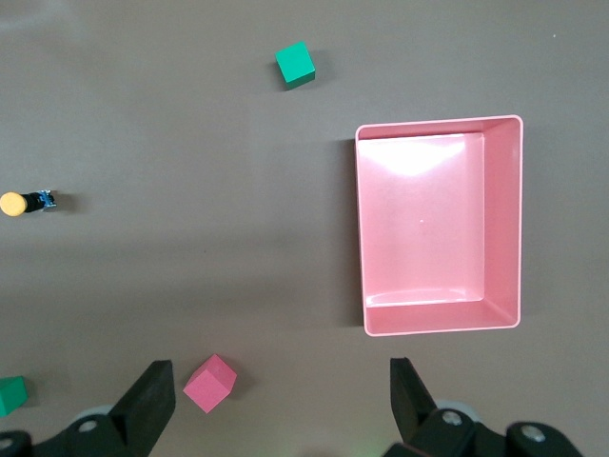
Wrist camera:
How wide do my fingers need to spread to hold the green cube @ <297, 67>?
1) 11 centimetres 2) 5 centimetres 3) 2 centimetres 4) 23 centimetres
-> 2) 5 centimetres
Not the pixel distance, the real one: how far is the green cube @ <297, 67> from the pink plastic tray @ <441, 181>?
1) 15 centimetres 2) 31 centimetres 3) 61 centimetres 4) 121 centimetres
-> 2) 31 centimetres
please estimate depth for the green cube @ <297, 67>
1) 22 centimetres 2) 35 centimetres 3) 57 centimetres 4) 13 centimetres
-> 3) 57 centimetres
